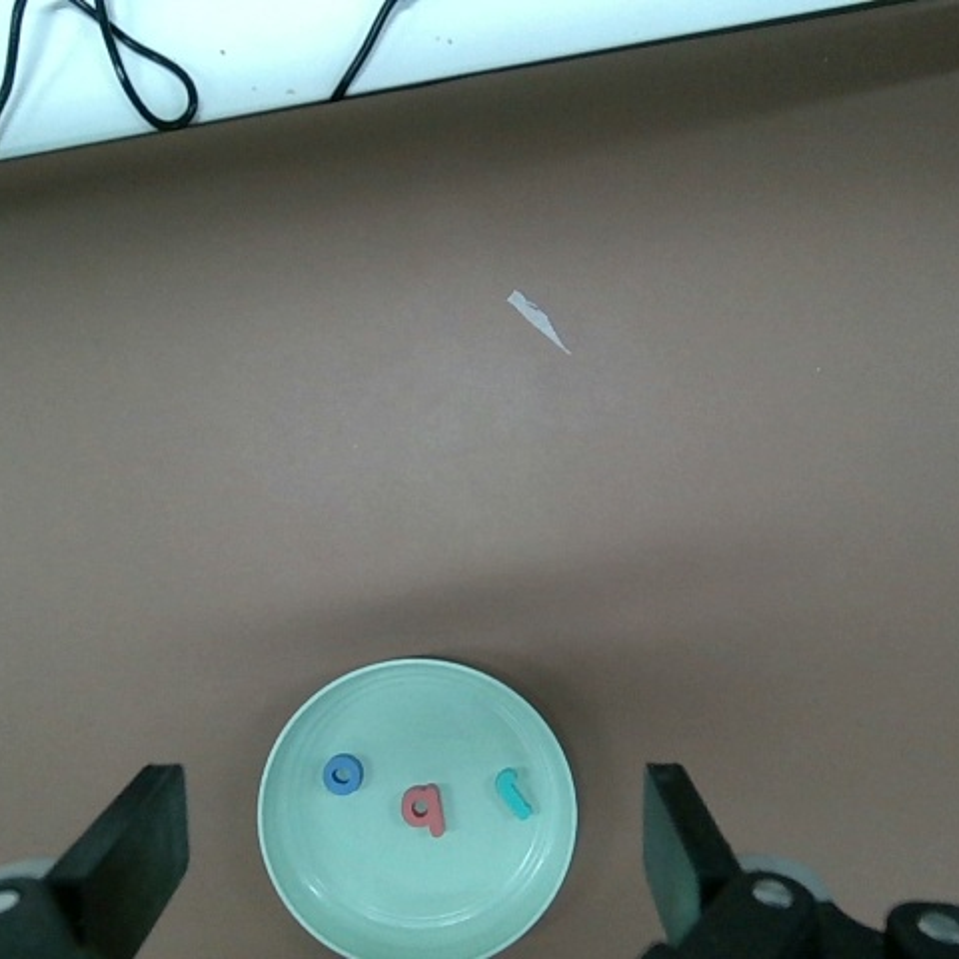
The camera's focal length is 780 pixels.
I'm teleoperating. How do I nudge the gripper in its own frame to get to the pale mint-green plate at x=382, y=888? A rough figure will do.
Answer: 0.04 metres left; 0.23 metres down; 0.32 metres forward.
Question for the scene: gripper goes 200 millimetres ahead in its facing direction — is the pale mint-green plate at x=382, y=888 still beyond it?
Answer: Yes
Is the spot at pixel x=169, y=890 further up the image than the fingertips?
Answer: No.
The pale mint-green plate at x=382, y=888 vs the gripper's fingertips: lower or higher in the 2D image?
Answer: Lower.
